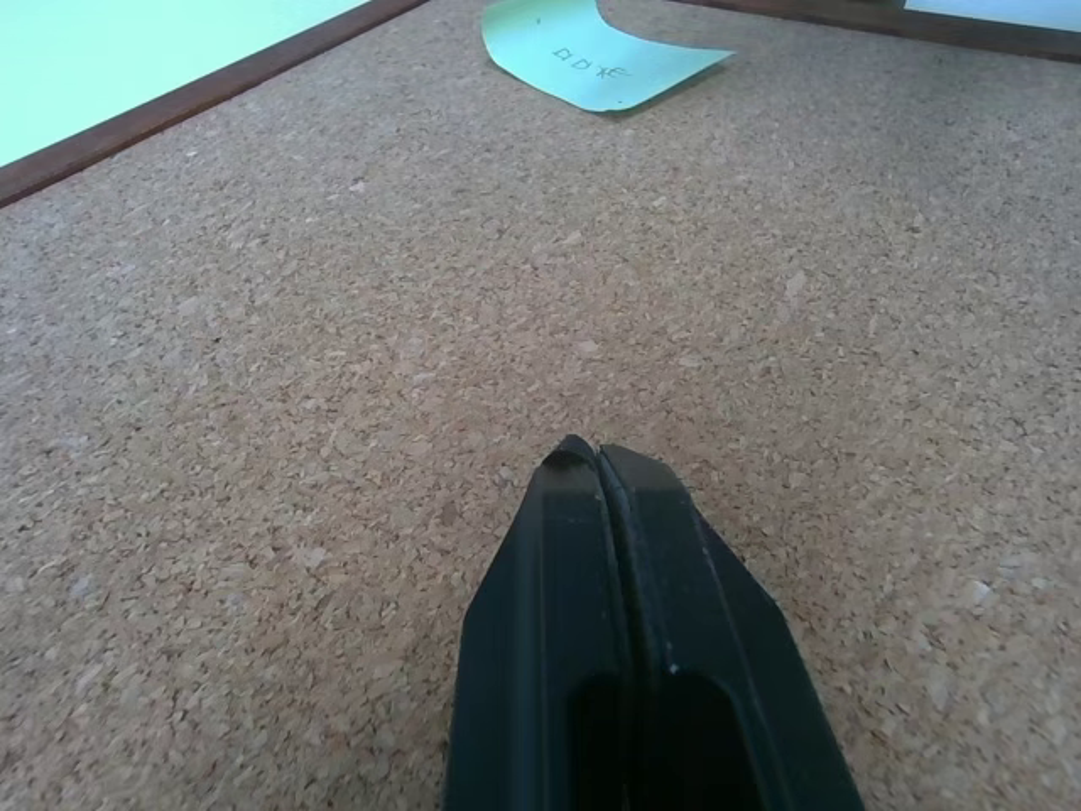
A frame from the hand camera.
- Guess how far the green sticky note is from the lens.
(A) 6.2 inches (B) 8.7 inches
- (B) 8.7 inches
